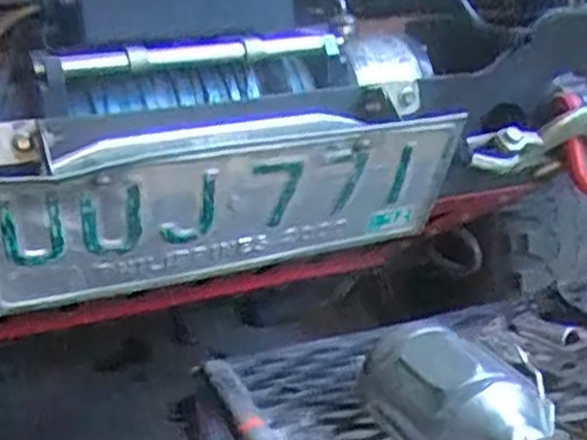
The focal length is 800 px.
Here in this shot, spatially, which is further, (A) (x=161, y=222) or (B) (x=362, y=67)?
(B) (x=362, y=67)

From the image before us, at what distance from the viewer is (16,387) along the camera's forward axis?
62.93 inches

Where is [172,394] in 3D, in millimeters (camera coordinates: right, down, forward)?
(-249, 357, 1628)

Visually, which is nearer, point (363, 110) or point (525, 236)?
point (363, 110)

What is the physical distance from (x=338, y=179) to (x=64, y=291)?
0.24 metres

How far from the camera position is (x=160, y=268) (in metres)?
0.66

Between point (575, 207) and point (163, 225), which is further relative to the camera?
point (575, 207)

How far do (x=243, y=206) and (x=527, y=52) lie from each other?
29.4 cm

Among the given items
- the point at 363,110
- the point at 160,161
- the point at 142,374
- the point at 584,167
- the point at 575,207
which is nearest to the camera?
the point at 160,161

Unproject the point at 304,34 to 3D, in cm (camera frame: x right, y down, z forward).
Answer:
(0.9, -15.5, 66.6)

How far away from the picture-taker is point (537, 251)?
52.41 inches

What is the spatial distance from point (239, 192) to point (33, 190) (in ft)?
0.50

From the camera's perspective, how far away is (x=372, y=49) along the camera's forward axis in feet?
2.35

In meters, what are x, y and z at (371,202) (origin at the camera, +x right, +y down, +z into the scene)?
(0.068, -0.015, 0.693)

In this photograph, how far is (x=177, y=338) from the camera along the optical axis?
1619 mm

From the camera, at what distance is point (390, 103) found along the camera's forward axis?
2.199 feet

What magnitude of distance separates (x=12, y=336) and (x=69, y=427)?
2.229ft

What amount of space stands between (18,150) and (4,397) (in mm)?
1127

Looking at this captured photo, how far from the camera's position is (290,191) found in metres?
0.64

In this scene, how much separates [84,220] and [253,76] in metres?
0.19

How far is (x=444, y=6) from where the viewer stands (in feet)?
2.68

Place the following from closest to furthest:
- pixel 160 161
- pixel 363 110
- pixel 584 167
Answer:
pixel 160 161 → pixel 363 110 → pixel 584 167

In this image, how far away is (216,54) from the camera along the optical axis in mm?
642
